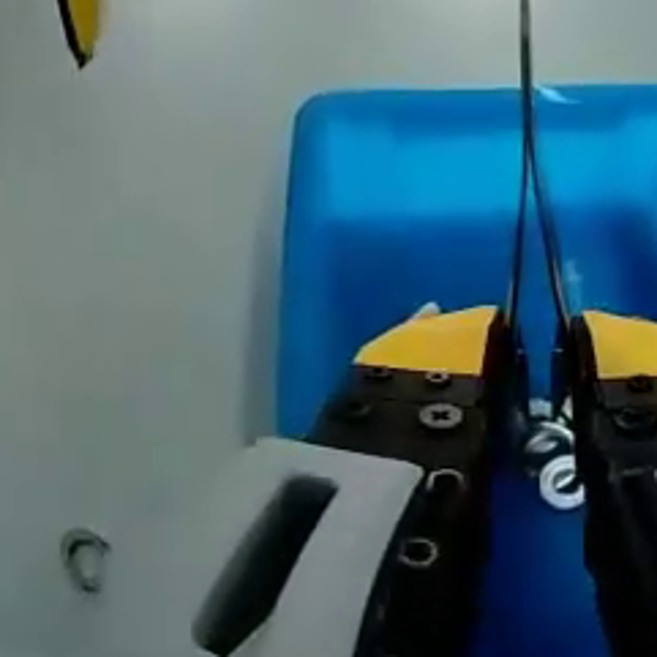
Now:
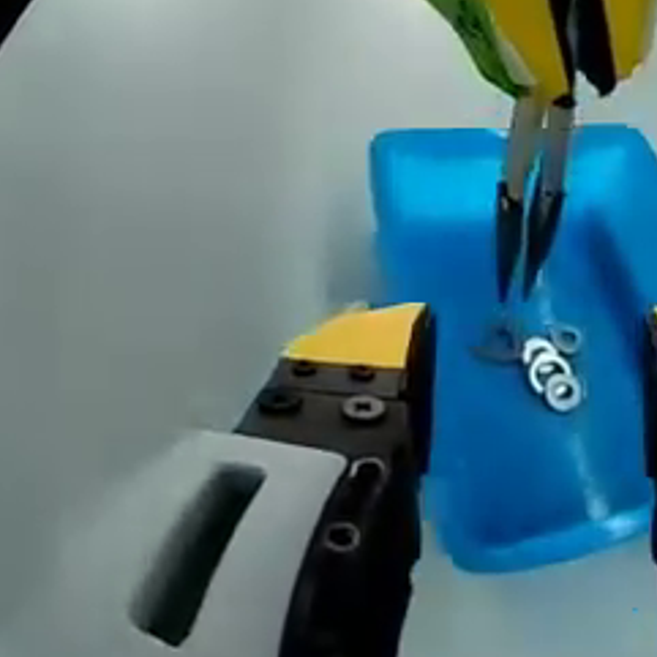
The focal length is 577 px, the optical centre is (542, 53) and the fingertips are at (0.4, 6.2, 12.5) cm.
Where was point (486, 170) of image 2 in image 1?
[508, 139]
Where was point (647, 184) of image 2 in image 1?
out of view
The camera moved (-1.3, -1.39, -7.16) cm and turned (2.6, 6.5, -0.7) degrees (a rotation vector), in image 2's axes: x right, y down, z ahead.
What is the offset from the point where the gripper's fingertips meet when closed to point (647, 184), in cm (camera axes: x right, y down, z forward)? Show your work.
Match in image 1: out of view, so can't triangulate
Depth: about 24.6 cm
Right of the camera: about 4.6 cm
Down from the camera: about 5.7 cm
Offset = (right, down, depth) - fingertips = (4.6, 5.7, 24.6) - (0.4, 6.2, 12.5) = (4.2, -0.5, 12.1) cm
Would the fingertips close on that exact spot? no
